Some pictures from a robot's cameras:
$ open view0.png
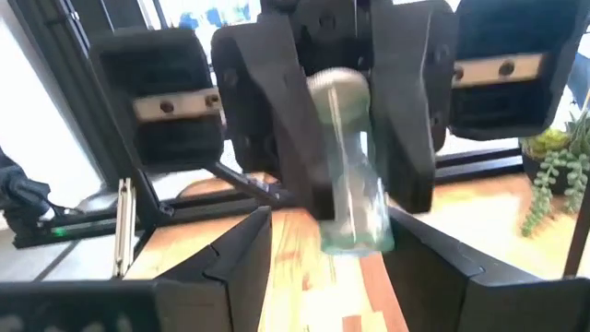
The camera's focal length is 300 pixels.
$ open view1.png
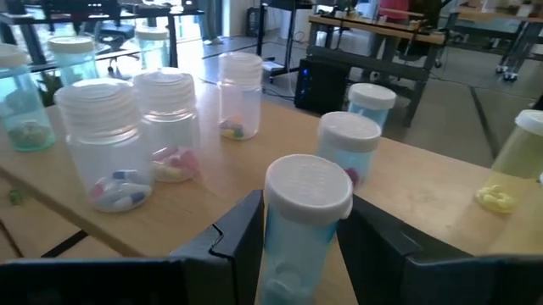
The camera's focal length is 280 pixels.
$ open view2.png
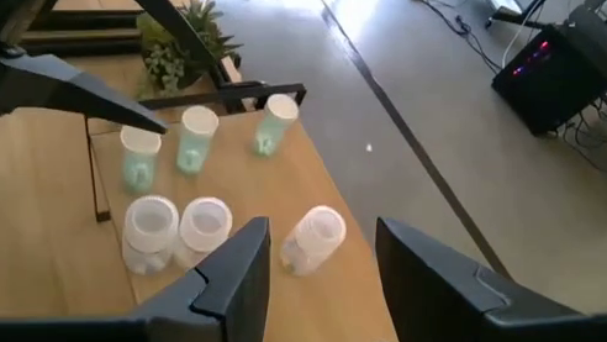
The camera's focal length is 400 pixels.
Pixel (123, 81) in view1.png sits 12.7cm from the camera.
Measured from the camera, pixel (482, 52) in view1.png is 437.6cm away.
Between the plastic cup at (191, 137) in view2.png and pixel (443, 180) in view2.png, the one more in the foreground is the plastic cup at (191, 137) in view2.png.
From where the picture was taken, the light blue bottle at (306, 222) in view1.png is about 7.7cm away.
